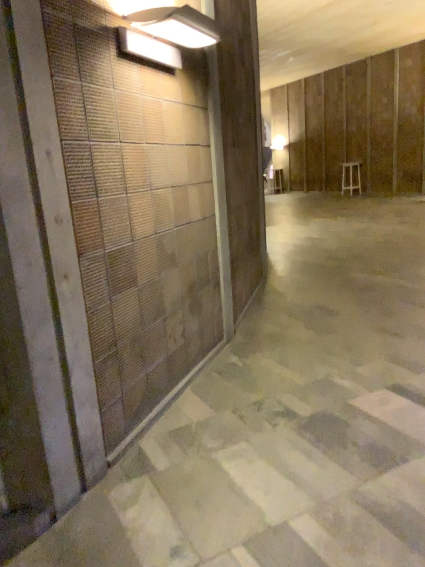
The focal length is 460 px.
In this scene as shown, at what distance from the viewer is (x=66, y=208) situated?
1.97m

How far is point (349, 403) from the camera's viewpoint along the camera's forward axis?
109 inches

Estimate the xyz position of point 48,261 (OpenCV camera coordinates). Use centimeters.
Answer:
(-66, -6, 189)

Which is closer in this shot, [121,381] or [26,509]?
[26,509]

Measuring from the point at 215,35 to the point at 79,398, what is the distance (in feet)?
6.87

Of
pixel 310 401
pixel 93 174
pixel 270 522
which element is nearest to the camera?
pixel 270 522

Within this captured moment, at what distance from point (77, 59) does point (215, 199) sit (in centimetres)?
168

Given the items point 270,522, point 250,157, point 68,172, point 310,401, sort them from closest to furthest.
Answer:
point 270,522, point 68,172, point 310,401, point 250,157

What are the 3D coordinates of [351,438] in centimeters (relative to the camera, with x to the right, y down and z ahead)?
(74, 85, 243)

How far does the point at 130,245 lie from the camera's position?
2.45m

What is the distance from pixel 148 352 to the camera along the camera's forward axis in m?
2.65

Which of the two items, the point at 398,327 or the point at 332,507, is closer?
the point at 332,507

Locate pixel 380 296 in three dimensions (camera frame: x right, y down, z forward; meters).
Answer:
(1.75, 0.20, 4.78)

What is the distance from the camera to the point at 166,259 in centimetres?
282

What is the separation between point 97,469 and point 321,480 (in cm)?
105

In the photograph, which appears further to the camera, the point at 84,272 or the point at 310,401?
the point at 310,401

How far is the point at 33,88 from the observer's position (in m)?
1.77

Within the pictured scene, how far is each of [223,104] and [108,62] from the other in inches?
78.3

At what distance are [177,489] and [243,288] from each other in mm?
2721

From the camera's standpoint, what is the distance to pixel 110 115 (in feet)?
7.42

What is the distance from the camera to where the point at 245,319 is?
4449 mm

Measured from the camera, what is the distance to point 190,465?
2289 mm

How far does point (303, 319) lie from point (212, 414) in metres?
1.85
